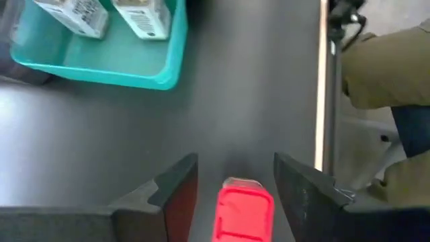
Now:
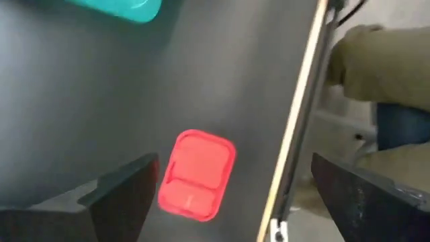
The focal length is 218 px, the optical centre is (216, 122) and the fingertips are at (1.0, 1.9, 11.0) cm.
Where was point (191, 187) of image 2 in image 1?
[240, 240]
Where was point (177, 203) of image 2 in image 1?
out of view
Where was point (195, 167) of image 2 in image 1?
[240, 221]
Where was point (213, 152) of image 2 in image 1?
[253, 204]
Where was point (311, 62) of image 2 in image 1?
[325, 85]
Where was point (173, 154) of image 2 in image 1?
[218, 210]
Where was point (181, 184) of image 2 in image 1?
[230, 238]
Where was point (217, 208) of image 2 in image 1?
out of view
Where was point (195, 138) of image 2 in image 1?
[236, 193]
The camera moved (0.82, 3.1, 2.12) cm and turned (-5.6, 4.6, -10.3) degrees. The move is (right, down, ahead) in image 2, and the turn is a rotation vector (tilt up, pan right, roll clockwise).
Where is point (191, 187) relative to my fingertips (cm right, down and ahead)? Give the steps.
Same point in image 1: (240, 240)
Lens distortion: small
Without the rotation = (240, 240) rotated by (5.6, -4.6, 10.3) degrees = (203, 214)
Parallax in y = 214 - 187 = 27 px
Pixels from centre = 214 - 122 = 92 px
Depth = (focal length · move down - pixels from centre · move ahead) / parallax = (218 · 3.1 - 92 · 2.12) / 27 = (675.8 - 195.04) / 27 = 480.76 / 27 = 17.8 cm
Right of the camera = (x - centre x) · depth / focal length = (191 - 216) · 17.8 / 218 = -2.0 cm
Down from the camera = (y - centre y) · depth / focal length = (187 - 122) · 17.8 / 218 = 5.3 cm
From the fingertips = (right, down, depth) - fingertips = (-2.0, 5.3, 17.8) - (1.0, 1.9, 11.0) = (-3.0, 3.4, 6.8) cm
Would closing now pinch that exact spot? no
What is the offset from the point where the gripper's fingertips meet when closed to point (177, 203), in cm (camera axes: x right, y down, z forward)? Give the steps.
Same point in image 1: out of view, so can't triangulate
Depth by eye ≈ 16.9 cm
Right of the camera = (x - centre x) · depth / focal length = (177 - 216) · 16.9 / 218 = -3.0 cm
Down from the camera = (y - centre y) · depth / focal length = (203 - 122) · 16.9 / 218 = 6.3 cm
From the fingertips = (right, down, depth) - fingertips = (-3.0, 6.3, 16.9) - (1.0, 1.9, 11.0) = (-4.0, 4.4, 5.9) cm
Would closing now pinch that exact spot? no
